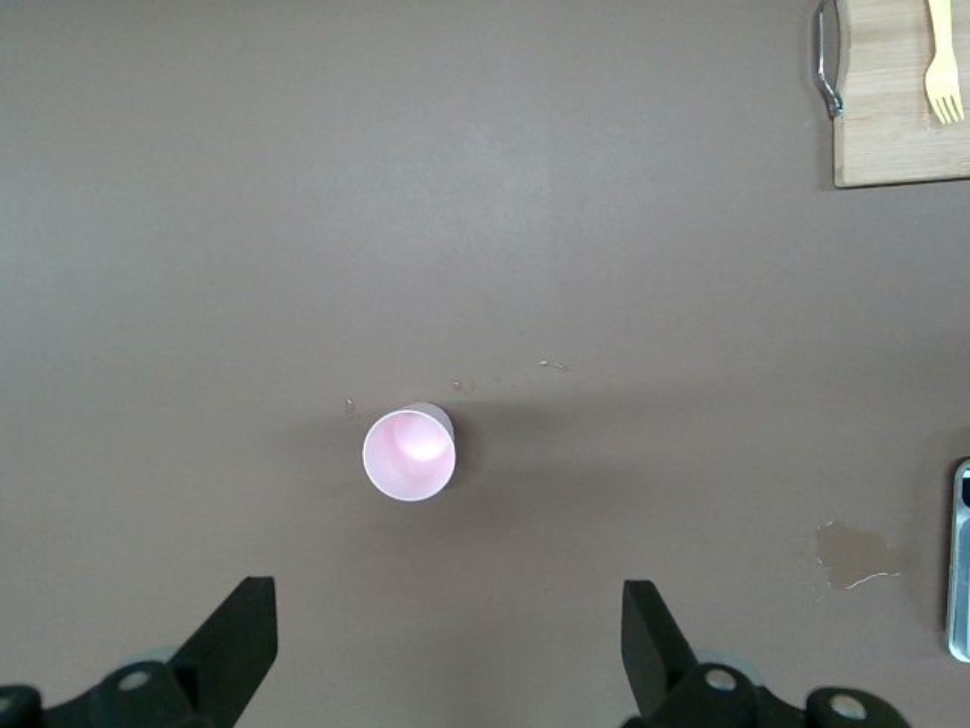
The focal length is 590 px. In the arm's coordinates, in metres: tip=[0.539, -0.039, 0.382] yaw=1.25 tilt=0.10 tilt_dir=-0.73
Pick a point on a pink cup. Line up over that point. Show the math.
Pink cup: pixel (409, 446)
Where the gripper would land: (494, 364)
Gap right in the image: about -0.079 m
Gap up in the image: about -0.073 m
Image right, in the arm's axes = (cos(yaw), sin(yaw)) = (cos(1.25), sin(1.25)) = (0.315, 0.949)
Image up, in the arm's axes = (-sin(yaw), cos(yaw)) = (-0.949, 0.315)
Move = gap right * image right + gap up * image up = -0.079 * (0.315, 0.949) + (-0.073) * (-0.949, 0.315) = (0.044, -0.098) m
Goal = tip + move = (0.539, -0.039) + (0.044, -0.098) = (0.583, -0.137) m
Length of the move = sqrt(0.044^2 + (-0.098)^2) = 0.107 m
Already lined up (within 0.02 m)? 0.107 >= 0.02, so no
